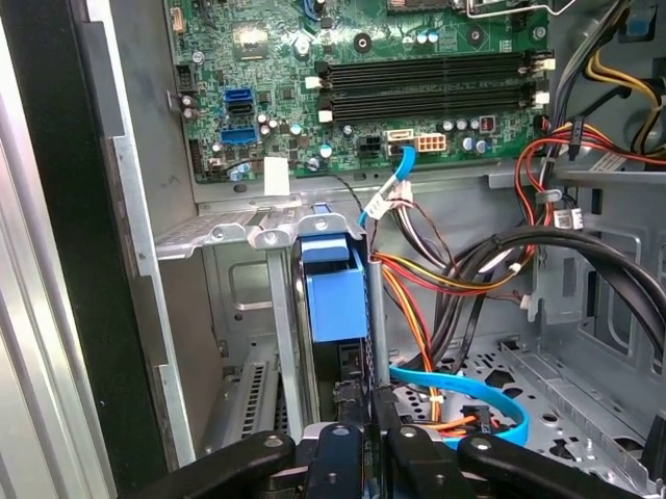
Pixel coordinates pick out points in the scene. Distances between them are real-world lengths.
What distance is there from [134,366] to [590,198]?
27.0 centimetres

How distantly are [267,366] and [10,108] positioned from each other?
25.0cm

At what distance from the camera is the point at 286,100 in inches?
10.66

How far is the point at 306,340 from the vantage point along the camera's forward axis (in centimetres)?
16.0

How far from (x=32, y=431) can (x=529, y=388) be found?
0.38 meters

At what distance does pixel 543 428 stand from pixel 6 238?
0.38 meters

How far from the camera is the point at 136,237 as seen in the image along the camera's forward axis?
0.13 metres

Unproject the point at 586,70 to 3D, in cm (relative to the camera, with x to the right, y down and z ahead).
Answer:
(16.4, -12.0, 26.4)

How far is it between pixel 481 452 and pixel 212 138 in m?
0.24

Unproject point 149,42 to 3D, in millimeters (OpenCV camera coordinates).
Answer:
(-101, -116, 223)

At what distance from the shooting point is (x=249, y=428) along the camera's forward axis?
231mm

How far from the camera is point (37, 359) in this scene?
1.023 ft

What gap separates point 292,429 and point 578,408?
18.5 cm

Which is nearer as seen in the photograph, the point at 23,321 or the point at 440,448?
the point at 440,448

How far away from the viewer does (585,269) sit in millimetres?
288

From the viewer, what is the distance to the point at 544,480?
9.5cm

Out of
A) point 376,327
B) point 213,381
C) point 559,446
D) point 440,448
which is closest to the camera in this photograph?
point 440,448

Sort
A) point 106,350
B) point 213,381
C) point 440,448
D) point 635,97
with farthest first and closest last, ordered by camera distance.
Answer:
point 635,97 > point 213,381 > point 106,350 > point 440,448

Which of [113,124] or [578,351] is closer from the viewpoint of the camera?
[113,124]

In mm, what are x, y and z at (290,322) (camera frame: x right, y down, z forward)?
(-16, 26, 159)

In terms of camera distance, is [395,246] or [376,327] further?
[395,246]

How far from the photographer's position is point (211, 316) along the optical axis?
30.2 cm

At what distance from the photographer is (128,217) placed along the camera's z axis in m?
0.13
